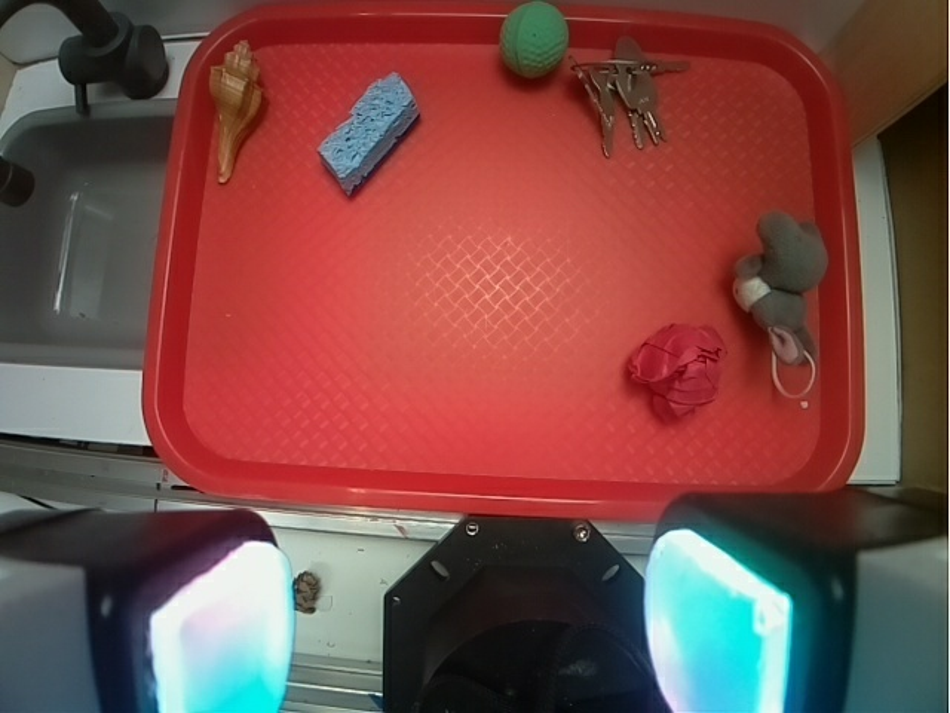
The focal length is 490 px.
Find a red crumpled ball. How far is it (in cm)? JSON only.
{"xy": [677, 369], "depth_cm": 25.5}
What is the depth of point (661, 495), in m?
0.267
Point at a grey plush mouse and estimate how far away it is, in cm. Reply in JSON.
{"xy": [783, 275], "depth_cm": 24.4}
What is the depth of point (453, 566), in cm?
26.2
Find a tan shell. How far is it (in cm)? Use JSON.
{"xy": [235, 103], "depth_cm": 28.8}
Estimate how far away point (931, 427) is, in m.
0.267
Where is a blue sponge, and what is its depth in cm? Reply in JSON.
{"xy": [368, 131], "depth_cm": 27.9}
